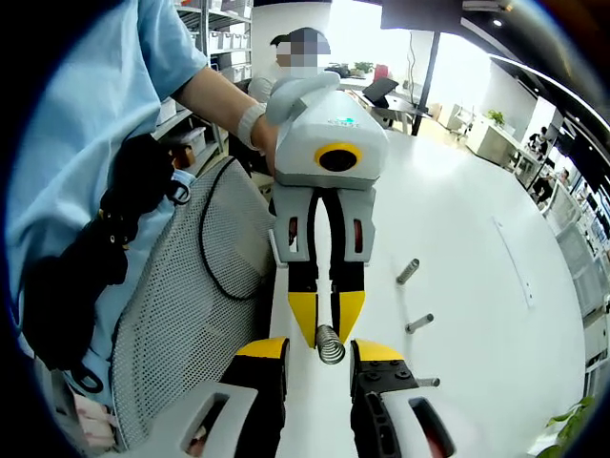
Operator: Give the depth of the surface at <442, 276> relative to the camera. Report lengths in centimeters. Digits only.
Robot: 31.1
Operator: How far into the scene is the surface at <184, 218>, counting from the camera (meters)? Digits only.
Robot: 0.201
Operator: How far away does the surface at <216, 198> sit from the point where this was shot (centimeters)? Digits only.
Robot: 24.3
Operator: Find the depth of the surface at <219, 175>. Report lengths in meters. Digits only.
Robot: 0.243
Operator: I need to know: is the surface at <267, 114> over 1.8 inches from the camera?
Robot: yes
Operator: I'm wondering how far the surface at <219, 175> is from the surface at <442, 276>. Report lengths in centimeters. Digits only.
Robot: 39.7
